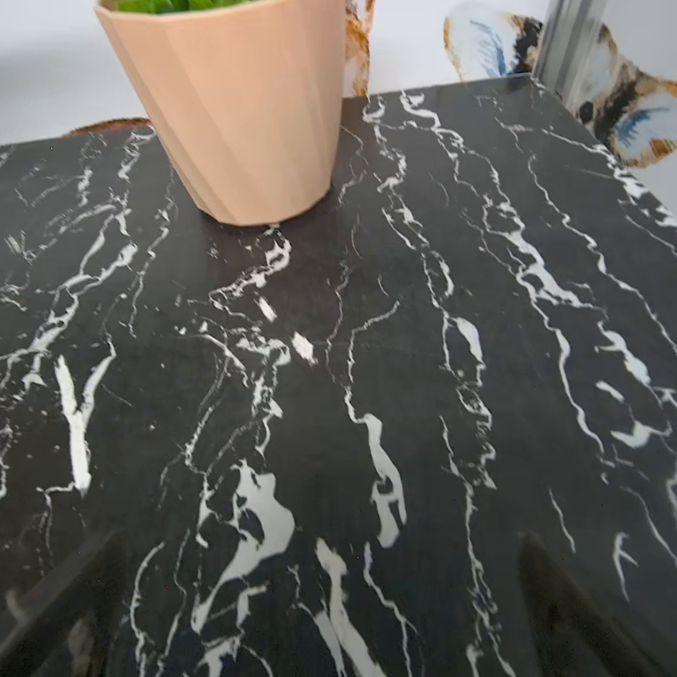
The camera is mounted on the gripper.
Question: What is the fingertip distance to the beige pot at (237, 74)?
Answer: The fingertips are 0.195 m from the beige pot.

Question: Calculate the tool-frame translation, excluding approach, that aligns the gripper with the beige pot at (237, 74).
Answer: Move the gripper 0.043 m to the left and 0.099 m up.

